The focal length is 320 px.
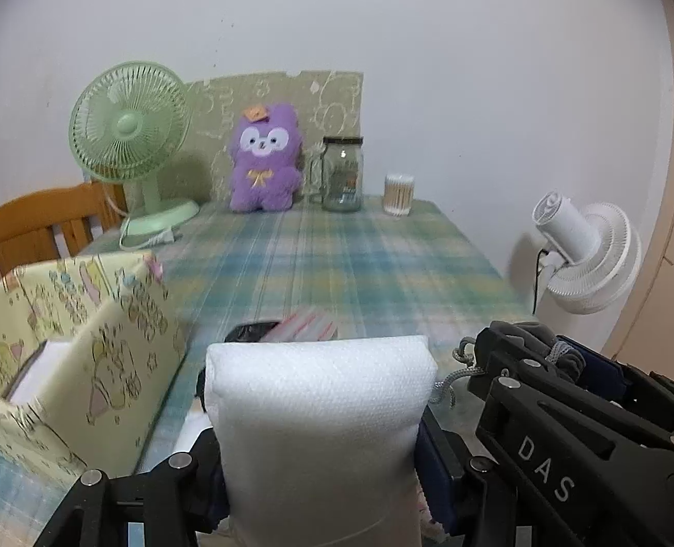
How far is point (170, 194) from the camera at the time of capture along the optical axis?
2.131 ft

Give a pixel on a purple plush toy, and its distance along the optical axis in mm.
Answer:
(265,158), 544 mm

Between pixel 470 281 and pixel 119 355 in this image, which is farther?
pixel 470 281

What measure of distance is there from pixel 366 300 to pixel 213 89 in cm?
55.8

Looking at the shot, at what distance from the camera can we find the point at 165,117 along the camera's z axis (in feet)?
1.380

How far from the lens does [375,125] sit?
615 mm

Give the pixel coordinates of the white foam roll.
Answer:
[325, 447]

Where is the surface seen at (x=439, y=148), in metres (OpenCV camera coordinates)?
(0.224, -0.283, 0.641)

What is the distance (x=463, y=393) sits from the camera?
0.218 meters

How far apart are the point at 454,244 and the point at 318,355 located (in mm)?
438

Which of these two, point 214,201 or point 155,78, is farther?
point 214,201

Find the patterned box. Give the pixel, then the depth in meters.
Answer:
(114, 370), 0.141 meters

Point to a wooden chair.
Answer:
(35, 226)

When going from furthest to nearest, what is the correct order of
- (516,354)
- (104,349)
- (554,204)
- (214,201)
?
1. (214,201)
2. (554,204)
3. (104,349)
4. (516,354)

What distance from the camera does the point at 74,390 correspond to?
0.106 m

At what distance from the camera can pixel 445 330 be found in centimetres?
28.6

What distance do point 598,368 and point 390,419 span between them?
114 millimetres

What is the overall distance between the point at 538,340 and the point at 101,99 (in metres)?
0.608

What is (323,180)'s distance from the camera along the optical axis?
22.29 inches

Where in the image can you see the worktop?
[351, 267]

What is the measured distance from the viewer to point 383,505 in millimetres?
81

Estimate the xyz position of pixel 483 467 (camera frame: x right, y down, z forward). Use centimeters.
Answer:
(4.0, 5.0, 6.6)

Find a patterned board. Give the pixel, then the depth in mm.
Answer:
(325,97), 582 mm
